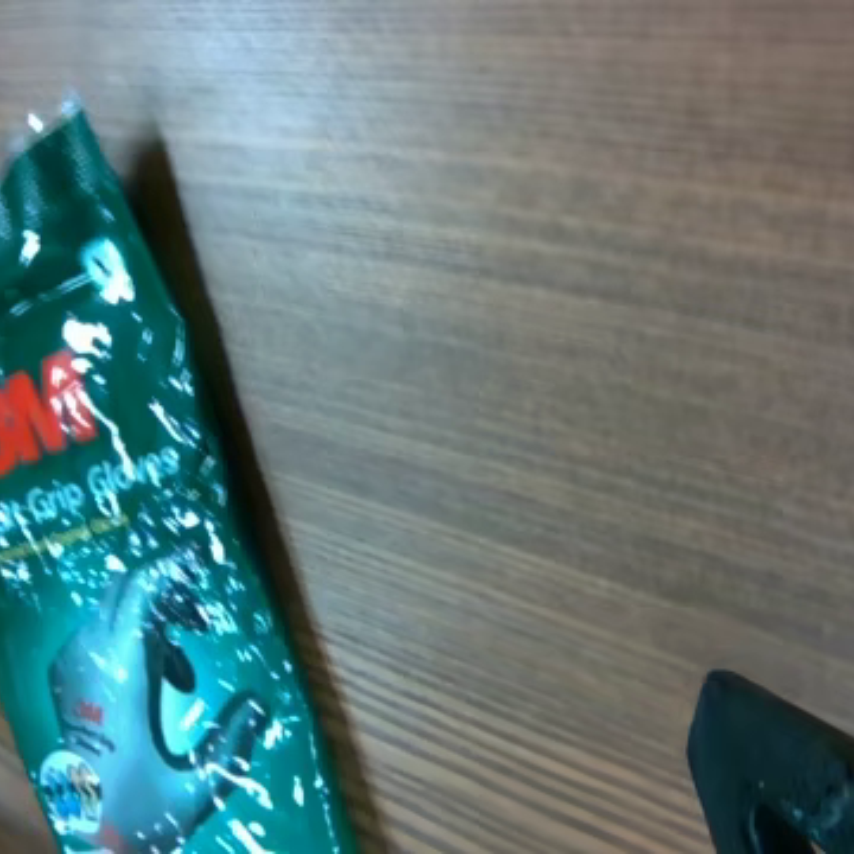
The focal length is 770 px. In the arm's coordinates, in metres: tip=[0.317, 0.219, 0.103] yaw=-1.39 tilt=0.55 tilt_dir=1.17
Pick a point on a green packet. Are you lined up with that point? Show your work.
Green packet: pixel (8, 307)
Where the gripper would land: (525, 508)
Offset right in the picture ~ -0.169 m
Offset up in the picture ~ 0.050 m
Picture right, in the arm's axes = (cos(yaw), sin(yaw)) = (cos(-1.39), sin(-1.39)) = (0.180, -0.984)
Picture up, in the arm's axes = (-sin(yaw), cos(yaw)) = (0.984, 0.180)
Move = offset right * picture right + offset up * picture up = -0.169 * (0.180, -0.984) + 0.050 * (0.984, 0.180) = (0.019, 0.175) m
Goal = tip + move = (0.317, 0.219) + (0.019, 0.175) = (0.336, 0.394) m
Length of the move = sqrt(0.019**2 + 0.175**2) = 0.176 m
Lined up (within 0.02 m)? 0.176 >= 0.02, so no
